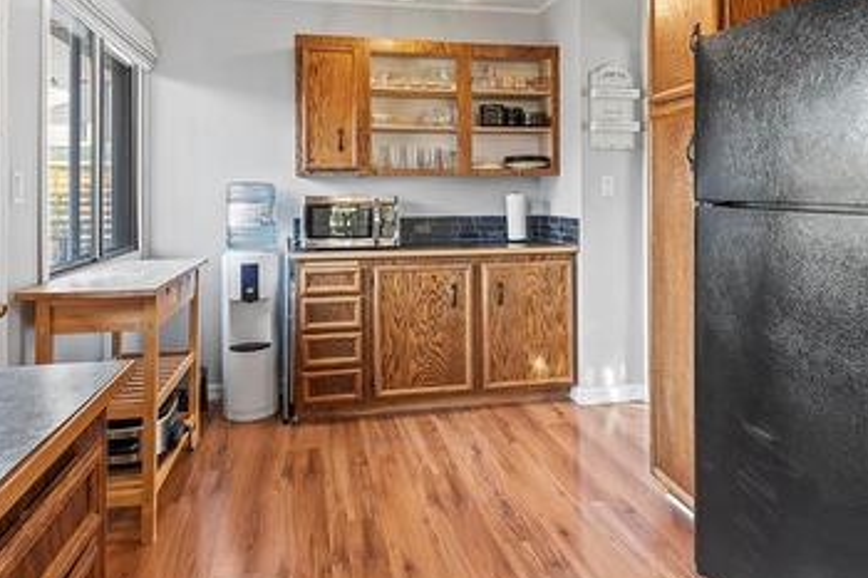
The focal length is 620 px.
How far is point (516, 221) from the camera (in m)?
3.963
